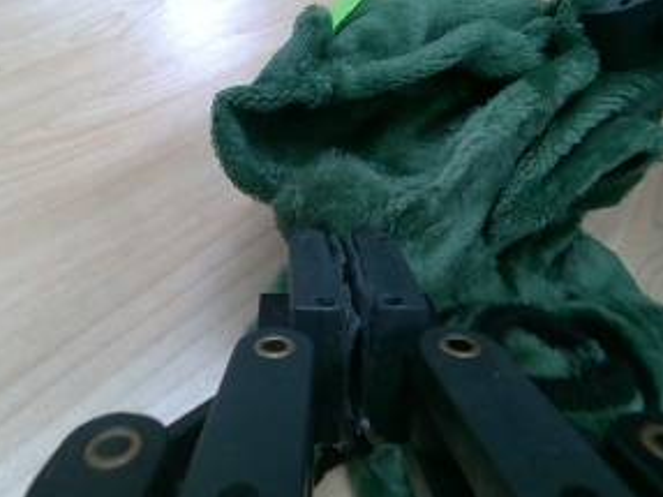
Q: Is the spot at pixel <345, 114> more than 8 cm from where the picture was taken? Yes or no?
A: Yes.
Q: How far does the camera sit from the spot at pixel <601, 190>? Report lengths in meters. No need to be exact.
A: 0.17 m.
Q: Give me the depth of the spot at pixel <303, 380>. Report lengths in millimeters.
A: 65 mm.
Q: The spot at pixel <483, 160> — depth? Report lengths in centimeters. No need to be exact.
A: 14 cm.
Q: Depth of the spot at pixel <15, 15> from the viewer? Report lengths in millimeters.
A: 260 mm.
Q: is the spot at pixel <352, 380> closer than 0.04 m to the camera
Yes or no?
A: No.
